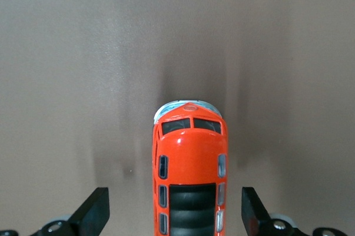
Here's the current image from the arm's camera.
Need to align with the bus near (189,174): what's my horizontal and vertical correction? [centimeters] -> right: 1.0 cm and up: 2.8 cm
